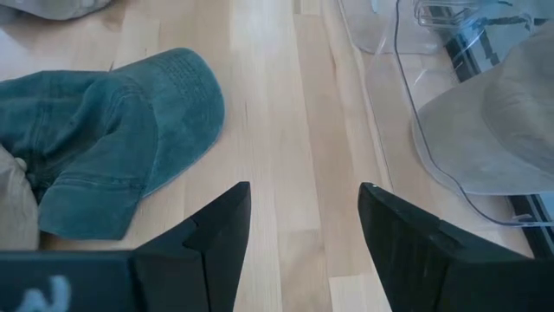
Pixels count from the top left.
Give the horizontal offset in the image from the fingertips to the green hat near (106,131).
Left 17.6 centimetres

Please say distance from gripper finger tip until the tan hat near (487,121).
Roughly 28.0 centimetres

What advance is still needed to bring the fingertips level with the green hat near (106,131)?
Roughly 16.9 centimetres

